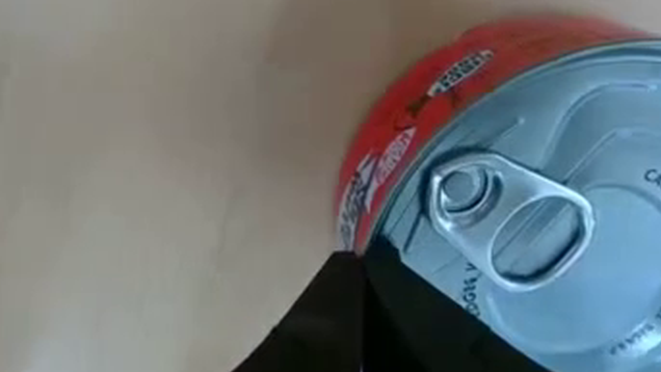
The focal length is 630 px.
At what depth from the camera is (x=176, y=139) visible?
12.4 centimetres

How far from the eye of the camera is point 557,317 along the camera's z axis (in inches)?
5.30

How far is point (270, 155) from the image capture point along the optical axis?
0.129 meters

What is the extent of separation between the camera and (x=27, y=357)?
13.9cm

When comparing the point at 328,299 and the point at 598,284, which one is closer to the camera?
the point at 328,299

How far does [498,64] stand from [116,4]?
7.1 cm

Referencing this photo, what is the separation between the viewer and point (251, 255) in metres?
0.139

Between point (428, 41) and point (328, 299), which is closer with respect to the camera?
point (328, 299)

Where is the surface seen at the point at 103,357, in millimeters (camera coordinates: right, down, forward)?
(-53, 40, 143)

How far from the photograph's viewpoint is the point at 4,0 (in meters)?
0.106

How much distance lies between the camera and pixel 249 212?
134 millimetres

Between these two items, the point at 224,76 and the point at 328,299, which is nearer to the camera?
the point at 328,299

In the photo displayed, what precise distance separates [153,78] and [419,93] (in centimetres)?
5.2

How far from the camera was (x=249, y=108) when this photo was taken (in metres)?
0.124

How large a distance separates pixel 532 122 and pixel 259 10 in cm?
5.6

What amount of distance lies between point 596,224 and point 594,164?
0.042ft

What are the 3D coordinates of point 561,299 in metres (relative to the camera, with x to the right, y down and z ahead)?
(0.048, 0.023, 0.134)

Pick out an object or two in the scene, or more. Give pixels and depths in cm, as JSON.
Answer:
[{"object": "red-labelled tin", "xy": [625, 201], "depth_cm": 13.0}]
